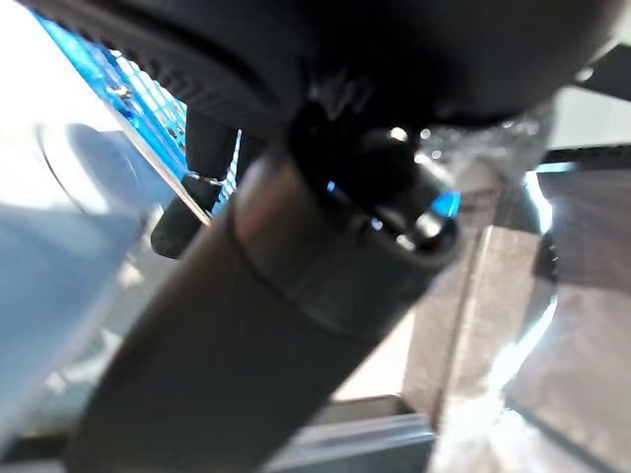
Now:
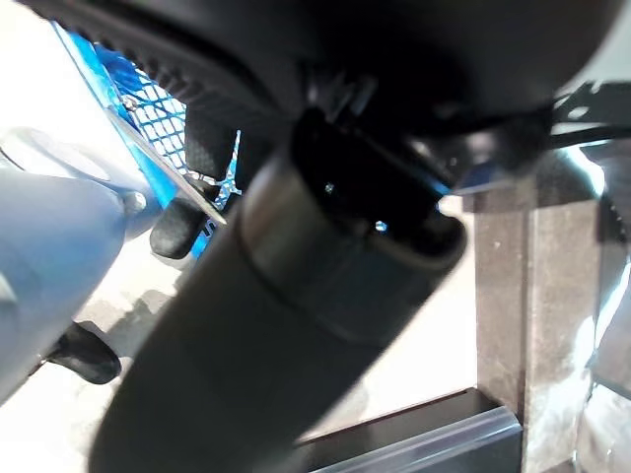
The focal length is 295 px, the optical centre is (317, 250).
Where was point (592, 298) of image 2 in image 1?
[517, 325]
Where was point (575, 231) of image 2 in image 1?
[517, 258]
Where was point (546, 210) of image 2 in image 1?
[499, 229]
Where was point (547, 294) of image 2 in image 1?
[482, 309]
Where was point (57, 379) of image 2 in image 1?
out of view
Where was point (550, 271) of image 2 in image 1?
[489, 288]
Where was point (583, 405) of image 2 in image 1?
[492, 427]
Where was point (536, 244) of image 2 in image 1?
[483, 259]
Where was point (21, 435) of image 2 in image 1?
out of view
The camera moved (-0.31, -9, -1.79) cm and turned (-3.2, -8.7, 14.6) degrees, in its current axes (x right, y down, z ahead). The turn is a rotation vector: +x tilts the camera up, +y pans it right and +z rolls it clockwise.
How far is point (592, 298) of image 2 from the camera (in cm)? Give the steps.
Same point in image 1: (517, 325)
Lens distortion: small
Without the rotation = (517, 325) rotated by (3.2, 8.7, -14.6) degrees = (601, 251)
Parallax in y = 251 - 298 = -47 px
Pixels from centre = 251 - 250 = 1 px
Depth = (focal length × move down - pixels from centre × move ahead) / parallax = (295 × (-9) - 1 × (-1.79)) / (-47) = (-2655 - (-1.79)) / (-47) = -2653.21 / (-47) = 56.5 cm
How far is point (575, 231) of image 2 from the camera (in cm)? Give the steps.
Same point in image 1: (517, 258)
Lens distortion: small
Without the rotation = (517, 258) rotated by (3.2, 8.7, -14.6) degrees = (584, 178)
Parallax in y = 178 - 231 = -53 px
Pixels from centre = 178 - 250 = -72 px
Depth = (focal length × move down - pixels from centre × move ahead) / parallax = (295 × (-9) - (-72) × (-1.79)) / (-53) = (-2655 - 128.88) / (-53) = -2783.88 / (-53) = 52.5 cm
